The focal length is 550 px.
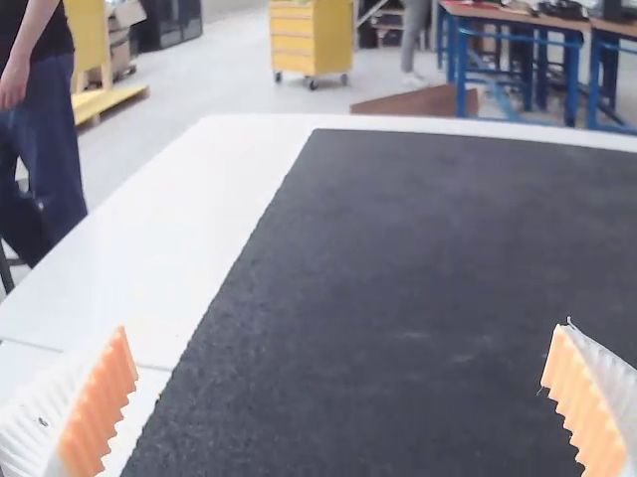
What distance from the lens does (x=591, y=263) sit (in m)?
0.530

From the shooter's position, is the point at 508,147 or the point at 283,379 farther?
the point at 508,147

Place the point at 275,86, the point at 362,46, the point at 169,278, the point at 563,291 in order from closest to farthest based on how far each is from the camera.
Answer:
the point at 563,291 → the point at 169,278 → the point at 275,86 → the point at 362,46

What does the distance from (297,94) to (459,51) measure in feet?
6.188

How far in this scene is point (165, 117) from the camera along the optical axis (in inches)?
153.46

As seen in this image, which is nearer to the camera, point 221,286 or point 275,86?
point 221,286

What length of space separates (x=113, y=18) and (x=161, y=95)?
1.843m

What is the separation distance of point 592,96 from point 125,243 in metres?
3.133

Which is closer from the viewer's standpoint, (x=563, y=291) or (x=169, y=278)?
(x=563, y=291)

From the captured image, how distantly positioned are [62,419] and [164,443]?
267mm

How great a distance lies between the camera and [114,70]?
534.8cm

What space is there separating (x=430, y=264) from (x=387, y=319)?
0.340ft

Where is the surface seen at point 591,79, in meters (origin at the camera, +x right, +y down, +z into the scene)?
(1.545, -1.056, 2.943)

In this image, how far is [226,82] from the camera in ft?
16.158

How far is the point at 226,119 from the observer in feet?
3.515

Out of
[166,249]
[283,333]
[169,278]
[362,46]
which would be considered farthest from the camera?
[362,46]

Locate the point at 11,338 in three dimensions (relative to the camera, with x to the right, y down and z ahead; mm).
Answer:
(-330, 90, 443)

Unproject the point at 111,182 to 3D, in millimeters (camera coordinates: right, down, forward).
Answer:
(-1259, -360, 2736)

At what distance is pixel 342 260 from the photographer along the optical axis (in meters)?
0.544

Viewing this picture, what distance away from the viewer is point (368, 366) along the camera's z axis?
403 millimetres

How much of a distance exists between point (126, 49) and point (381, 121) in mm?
5559

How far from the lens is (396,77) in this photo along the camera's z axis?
506.8 centimetres

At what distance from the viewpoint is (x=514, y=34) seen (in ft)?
10.416
